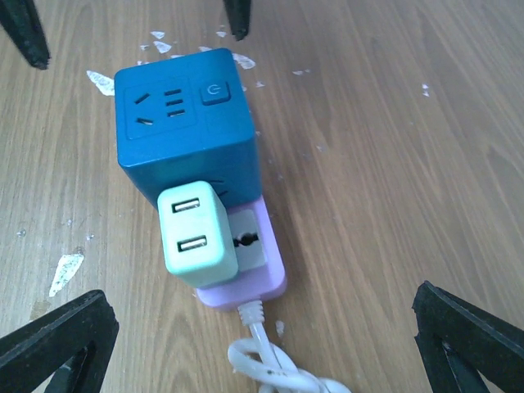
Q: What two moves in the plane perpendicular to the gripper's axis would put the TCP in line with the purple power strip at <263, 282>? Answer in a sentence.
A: In the gripper's frame, pointing the fingers straight at the purple power strip at <263, 282> calls for a shift of 0.1 cm to the left and 4.4 cm down.
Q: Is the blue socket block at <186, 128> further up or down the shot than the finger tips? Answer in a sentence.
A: In the shot, the blue socket block at <186, 128> appears further up.
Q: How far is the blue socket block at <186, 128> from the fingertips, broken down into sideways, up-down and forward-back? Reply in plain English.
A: 3.3 cm to the left, 3.8 cm up and 6.5 cm forward, gripper frame.
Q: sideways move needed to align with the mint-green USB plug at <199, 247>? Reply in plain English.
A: For the mint-green USB plug at <199, 247>: 2.7 cm to the left.
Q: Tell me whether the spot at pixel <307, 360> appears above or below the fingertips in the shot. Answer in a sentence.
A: The spot at pixel <307, 360> appears below the fingertips in the shot.
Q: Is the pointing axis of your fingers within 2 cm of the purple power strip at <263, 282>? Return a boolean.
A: false
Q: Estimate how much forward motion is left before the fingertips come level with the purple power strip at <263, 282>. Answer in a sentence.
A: It's 6.1 cm.
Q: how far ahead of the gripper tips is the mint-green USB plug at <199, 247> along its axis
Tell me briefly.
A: About 3.9 cm along the axis.
